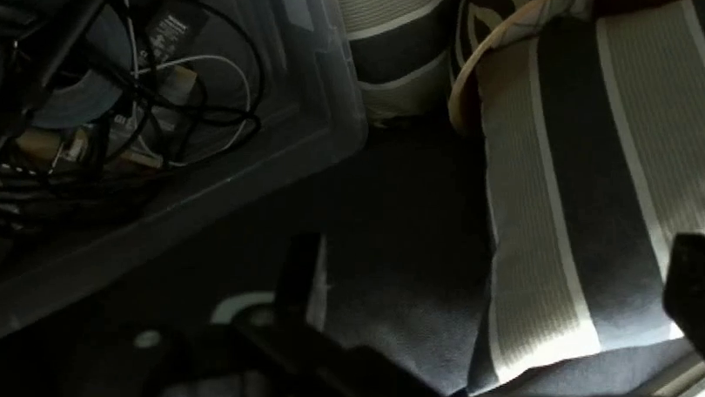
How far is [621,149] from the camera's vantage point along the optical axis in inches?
23.16

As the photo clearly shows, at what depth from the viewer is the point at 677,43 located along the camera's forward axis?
0.624 metres

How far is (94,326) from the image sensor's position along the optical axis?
68.5cm

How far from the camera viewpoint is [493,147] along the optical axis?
691mm

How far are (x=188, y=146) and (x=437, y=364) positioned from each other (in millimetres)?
404

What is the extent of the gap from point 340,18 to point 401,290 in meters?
0.309

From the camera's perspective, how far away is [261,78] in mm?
819

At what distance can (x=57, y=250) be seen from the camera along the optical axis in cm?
74.8

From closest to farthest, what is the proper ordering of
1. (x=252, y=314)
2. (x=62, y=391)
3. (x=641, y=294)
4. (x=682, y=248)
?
(x=252, y=314)
(x=682, y=248)
(x=641, y=294)
(x=62, y=391)

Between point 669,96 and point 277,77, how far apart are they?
1.549ft

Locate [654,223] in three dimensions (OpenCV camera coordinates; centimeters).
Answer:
(26.2, 2.2, 54.7)

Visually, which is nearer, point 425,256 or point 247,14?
point 425,256

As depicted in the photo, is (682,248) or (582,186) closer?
(682,248)

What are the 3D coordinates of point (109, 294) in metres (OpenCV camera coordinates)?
(-0.262, 0.104, 0.701)

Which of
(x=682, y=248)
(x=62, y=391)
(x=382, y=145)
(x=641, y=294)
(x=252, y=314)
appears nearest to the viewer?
(x=252, y=314)

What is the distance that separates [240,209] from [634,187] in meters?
0.424

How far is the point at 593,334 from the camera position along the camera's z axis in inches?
22.26

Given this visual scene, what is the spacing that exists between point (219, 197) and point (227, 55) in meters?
0.176

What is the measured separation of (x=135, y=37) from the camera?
27.30 inches

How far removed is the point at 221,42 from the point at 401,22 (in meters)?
0.220

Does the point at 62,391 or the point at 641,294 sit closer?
the point at 641,294

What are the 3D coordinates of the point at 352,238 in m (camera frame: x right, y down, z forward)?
(0.001, 0.043, 0.691)

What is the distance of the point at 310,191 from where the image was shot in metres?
0.749
